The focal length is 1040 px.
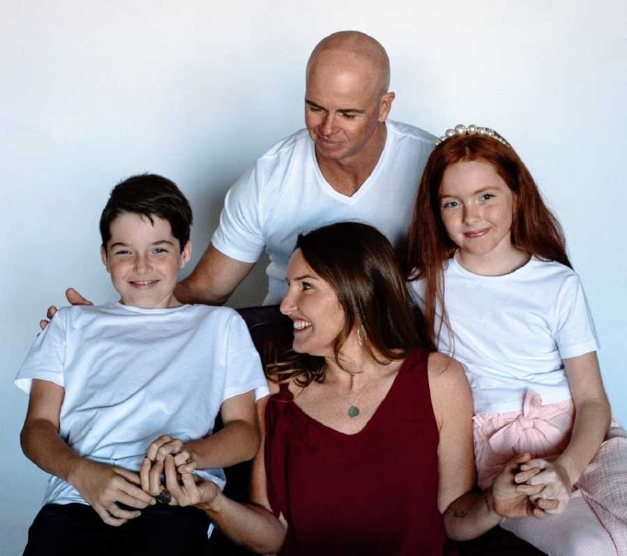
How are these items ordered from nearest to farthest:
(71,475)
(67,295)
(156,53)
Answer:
1. (71,475)
2. (67,295)
3. (156,53)

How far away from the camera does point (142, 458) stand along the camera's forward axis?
2.15m

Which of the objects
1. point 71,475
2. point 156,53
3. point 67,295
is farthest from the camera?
point 156,53

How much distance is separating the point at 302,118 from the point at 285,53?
214mm

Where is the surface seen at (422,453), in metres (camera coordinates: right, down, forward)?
(0.23, 0.38, 2.23)

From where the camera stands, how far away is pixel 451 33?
3.25 m

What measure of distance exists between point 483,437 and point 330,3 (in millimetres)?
1529

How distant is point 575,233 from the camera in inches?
135

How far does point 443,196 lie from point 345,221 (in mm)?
239

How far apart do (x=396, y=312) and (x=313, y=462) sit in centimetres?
38

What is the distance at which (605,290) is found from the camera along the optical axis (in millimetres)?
3467

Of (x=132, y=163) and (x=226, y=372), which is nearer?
(x=226, y=372)

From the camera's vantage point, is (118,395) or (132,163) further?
(132,163)

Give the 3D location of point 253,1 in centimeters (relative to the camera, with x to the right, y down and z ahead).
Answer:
(-19, -86, 322)

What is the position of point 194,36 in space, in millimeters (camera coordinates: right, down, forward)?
(-370, -752, 3232)

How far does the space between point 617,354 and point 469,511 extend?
1.50 meters

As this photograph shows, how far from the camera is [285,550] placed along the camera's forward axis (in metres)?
2.24

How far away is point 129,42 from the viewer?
3.24 meters

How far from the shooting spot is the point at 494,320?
2.43m

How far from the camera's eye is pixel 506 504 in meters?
2.05

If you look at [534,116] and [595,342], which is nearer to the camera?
[595,342]

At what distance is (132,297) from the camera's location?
2361 millimetres

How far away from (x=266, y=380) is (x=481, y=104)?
55.6 inches
